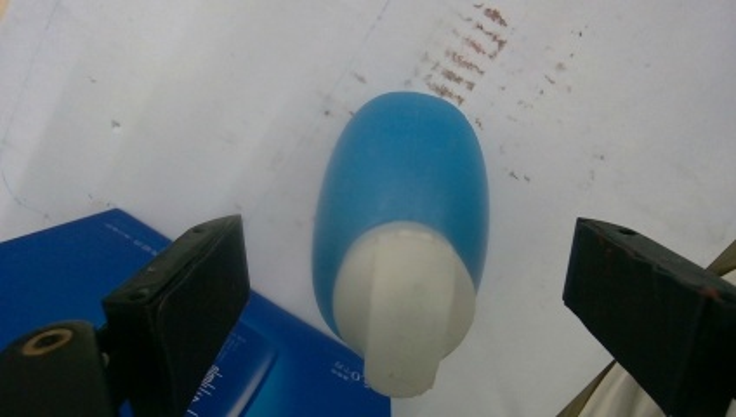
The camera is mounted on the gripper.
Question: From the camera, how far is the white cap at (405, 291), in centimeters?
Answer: 7.8 centimeters

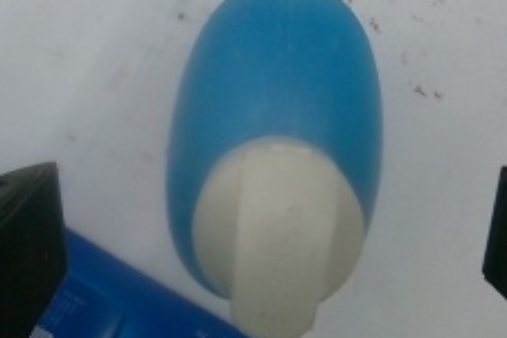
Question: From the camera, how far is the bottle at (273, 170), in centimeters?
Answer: 9.0 centimeters

